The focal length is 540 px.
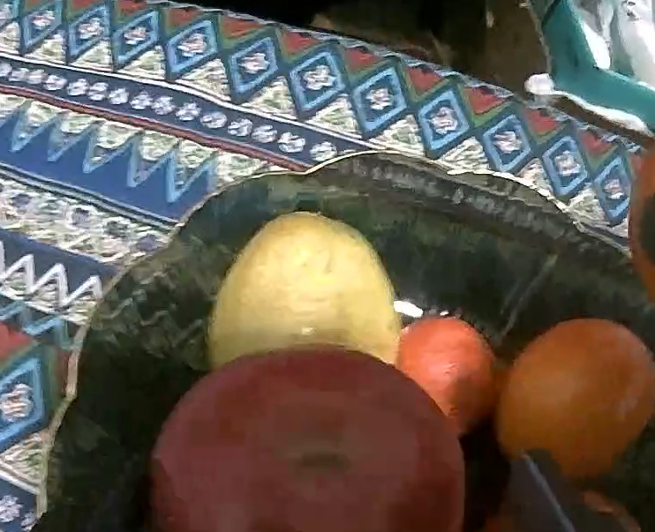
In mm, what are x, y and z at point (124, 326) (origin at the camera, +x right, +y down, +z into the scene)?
(-69, 20, 174)

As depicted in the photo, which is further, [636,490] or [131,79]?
[131,79]

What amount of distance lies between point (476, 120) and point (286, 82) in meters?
0.104

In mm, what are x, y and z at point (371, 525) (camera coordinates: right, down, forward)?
(8, 47, 91)

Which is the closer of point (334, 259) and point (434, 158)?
point (334, 259)

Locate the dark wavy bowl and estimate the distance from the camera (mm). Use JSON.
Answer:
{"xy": [128, 331], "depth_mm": 176}

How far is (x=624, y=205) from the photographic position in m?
0.275

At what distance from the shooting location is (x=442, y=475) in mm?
103

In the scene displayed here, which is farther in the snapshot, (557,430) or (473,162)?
(473,162)

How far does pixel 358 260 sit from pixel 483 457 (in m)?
0.093

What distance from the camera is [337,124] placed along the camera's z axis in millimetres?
274

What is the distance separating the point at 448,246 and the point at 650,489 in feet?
0.437

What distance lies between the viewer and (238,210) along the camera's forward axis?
0.196m

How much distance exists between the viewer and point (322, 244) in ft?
0.544

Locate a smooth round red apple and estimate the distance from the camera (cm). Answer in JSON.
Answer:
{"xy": [309, 494], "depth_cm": 9.1}

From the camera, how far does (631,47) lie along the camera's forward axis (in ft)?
1.421

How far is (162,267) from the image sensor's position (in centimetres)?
18.4

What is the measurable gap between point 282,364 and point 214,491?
30 mm

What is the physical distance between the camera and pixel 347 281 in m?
0.162
